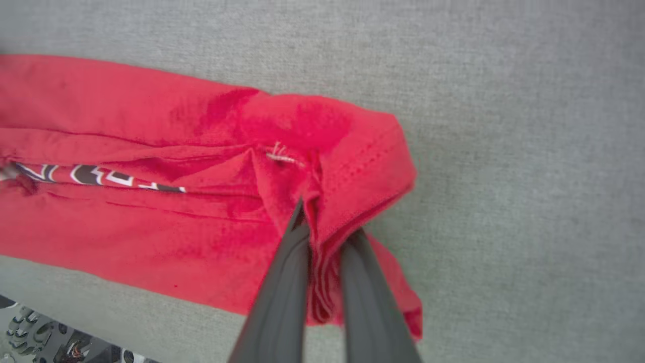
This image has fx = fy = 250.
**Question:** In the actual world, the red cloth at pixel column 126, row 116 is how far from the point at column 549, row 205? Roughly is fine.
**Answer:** 10 inches

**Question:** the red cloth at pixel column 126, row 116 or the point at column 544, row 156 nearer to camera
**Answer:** The point at column 544, row 156

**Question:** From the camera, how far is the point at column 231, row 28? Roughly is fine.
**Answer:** 6 inches

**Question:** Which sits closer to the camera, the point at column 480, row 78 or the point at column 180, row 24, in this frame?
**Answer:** The point at column 480, row 78

